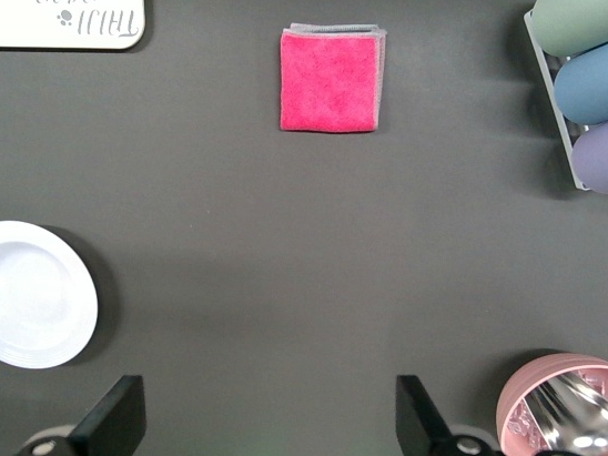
### Which is narrower in reality: the plate at [22, 290] or the pink cloth at [330, 64]?
The pink cloth

### In the picture, is the plate at [22, 290] further left or further right than the pink cloth at [330, 64]?
Left

### The pink cloth at [330, 64] stays where it is. Does the plate at [22, 290] need to move up or down in the image to get there?
Up

